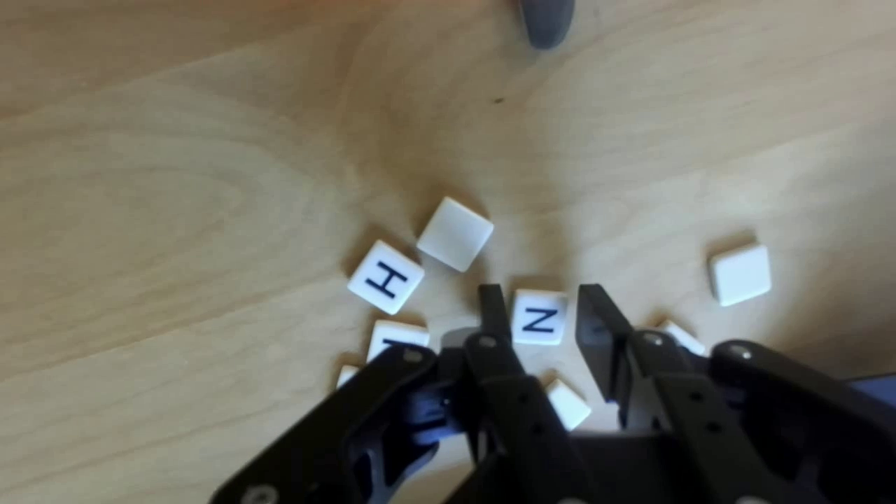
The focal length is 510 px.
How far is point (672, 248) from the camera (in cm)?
17.5
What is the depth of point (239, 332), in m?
0.17
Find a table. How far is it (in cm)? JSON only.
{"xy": [176, 209], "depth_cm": 15.5}
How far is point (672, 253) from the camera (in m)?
0.18
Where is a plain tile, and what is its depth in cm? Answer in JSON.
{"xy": [456, 234], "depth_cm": 16.1}
